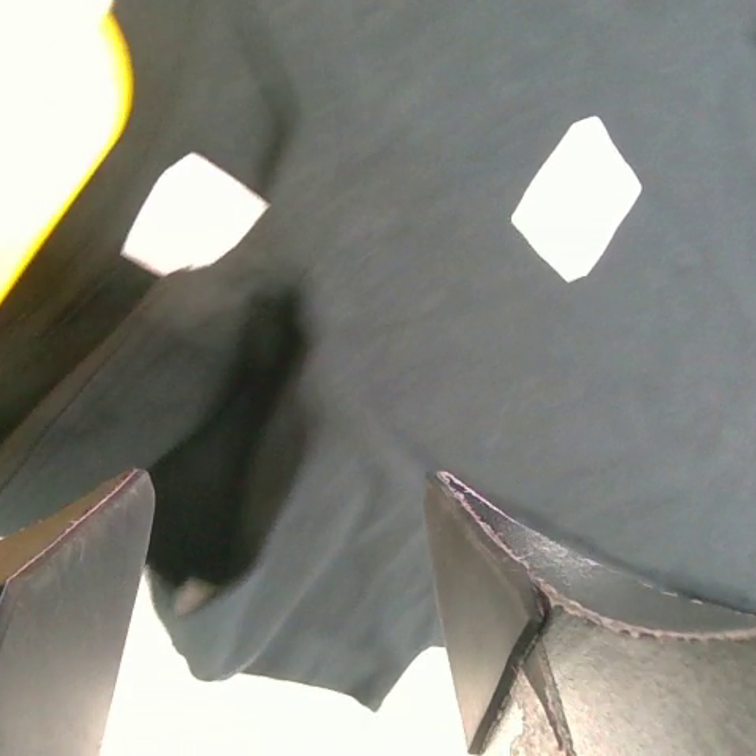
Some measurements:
Input: Seen from the wrist camera, should the robot steer its gripper right or left to approach the white label @ (584, 191)?
Output: right
Input: Which image direction, right or left, takes a centred tool toward the white label @ (584, 191)?
Output: right
Input: If the gripper is at the image centre, which way, right or left, must it move in the image to get away from the black cloth @ (627, 404)?
Output: left
Input: Would the NumPy slice img[:, :img.shape[1] // 2] include the part of the black cloth @ (627, 404)?
Output: no
